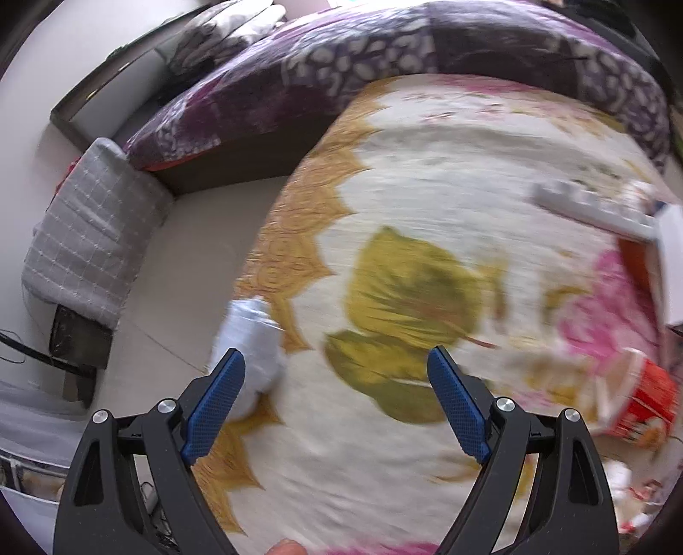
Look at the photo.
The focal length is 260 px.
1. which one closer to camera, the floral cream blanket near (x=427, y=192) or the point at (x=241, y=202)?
The floral cream blanket near (x=427, y=192).
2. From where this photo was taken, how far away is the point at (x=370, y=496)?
128 mm.
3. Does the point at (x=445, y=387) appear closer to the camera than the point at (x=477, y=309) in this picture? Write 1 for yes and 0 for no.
1
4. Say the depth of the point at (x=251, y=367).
160 mm.
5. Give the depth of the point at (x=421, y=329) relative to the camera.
167 mm.
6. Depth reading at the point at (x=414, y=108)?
260 mm.
